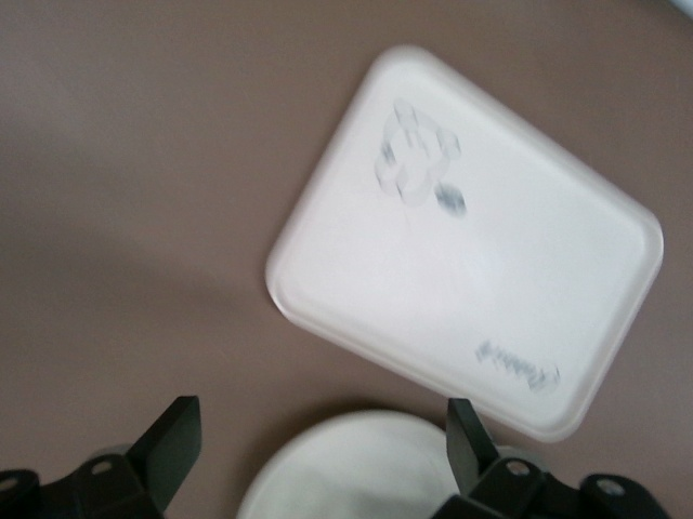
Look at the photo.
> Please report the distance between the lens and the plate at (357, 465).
33.3 cm or so.
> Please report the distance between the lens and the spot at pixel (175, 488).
13.1 cm or so.
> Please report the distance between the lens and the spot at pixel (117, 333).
29.0 cm or so.
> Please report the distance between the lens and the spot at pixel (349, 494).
33.5 cm or so.
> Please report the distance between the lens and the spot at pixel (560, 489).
10.5 cm or so.
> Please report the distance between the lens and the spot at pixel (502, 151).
33.5 cm or so.
